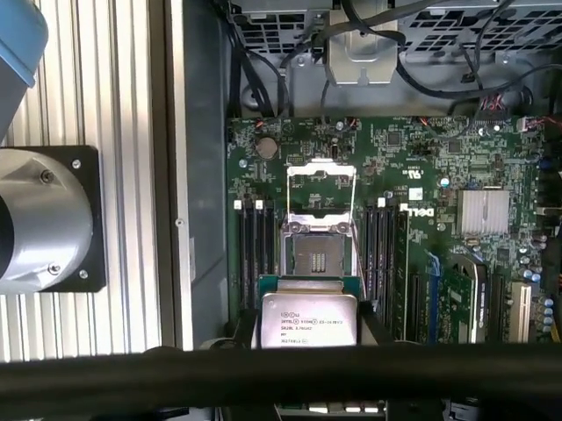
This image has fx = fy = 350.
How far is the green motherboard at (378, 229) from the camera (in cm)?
34.3
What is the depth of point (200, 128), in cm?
26.4
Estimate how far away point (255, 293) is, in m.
0.350
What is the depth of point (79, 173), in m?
0.364
